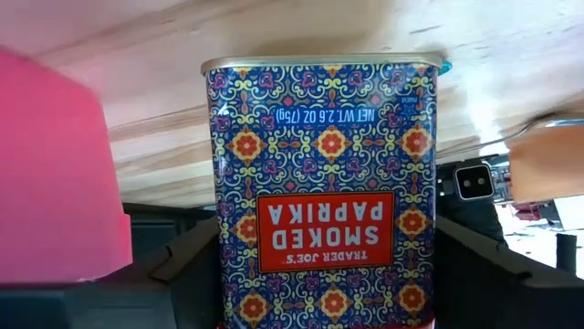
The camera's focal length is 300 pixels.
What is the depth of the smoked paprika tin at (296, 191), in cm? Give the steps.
Physical size: about 5.7 cm
Opposite edges: (215, 193), (434, 190)
Size in the image = sqrt((434 - 215)^2 + (193 - 190)^2) = 219 px
Distance from the camera = focal length * physical size / size in the image = 300 * 5.7 / 219 = 7.8 cm
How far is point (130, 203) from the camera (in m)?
0.357
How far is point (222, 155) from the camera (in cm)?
7.3
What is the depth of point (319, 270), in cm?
7.6
